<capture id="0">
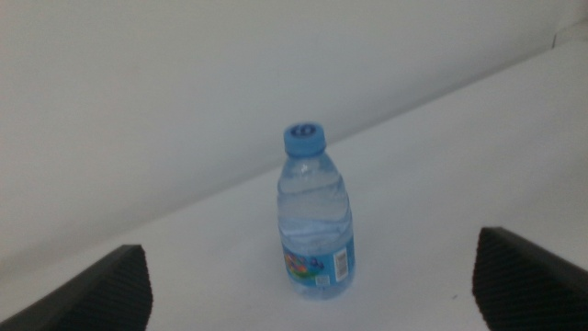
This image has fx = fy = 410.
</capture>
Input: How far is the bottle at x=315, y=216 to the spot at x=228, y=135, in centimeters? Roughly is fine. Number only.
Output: 29
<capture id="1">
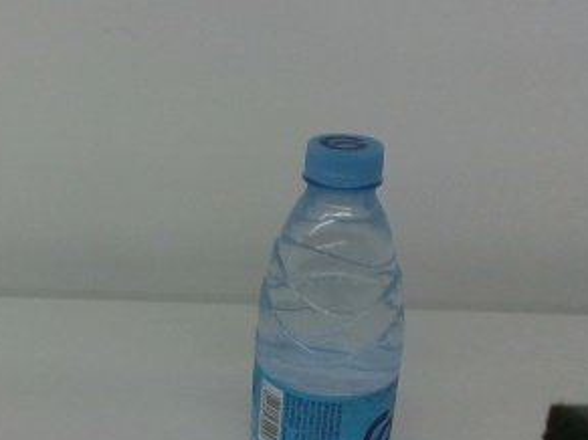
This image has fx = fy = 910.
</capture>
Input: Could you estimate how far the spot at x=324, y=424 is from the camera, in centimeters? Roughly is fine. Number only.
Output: 38
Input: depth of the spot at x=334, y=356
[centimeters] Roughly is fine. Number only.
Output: 38
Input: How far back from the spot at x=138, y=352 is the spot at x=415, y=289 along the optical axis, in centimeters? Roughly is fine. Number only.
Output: 13
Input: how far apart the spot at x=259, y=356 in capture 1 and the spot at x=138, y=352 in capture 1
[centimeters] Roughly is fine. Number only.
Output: 18
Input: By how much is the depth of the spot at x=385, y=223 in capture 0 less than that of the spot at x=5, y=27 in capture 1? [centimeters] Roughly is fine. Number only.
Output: 11
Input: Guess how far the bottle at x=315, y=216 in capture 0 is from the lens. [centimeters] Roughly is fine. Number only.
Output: 33
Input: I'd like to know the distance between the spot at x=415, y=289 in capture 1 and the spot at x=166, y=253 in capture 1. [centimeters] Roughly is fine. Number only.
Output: 18
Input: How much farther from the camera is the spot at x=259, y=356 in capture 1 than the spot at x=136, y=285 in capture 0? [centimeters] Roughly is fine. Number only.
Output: 28
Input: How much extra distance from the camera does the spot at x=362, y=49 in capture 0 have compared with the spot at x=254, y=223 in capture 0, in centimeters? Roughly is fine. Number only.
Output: 13
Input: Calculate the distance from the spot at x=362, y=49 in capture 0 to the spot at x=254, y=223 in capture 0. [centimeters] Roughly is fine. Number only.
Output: 32
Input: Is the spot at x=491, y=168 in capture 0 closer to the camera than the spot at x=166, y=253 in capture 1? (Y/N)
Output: Y.
